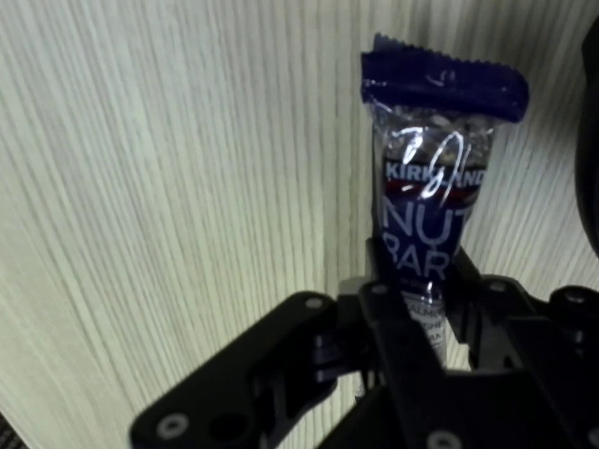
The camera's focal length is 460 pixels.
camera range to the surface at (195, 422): 0.083 m
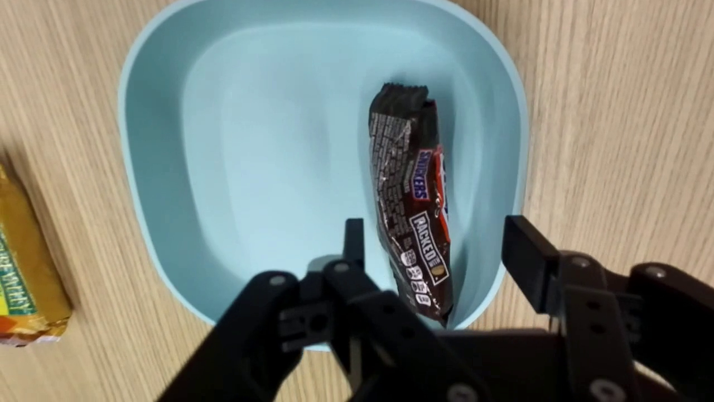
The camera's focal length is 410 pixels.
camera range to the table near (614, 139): 0.199 m
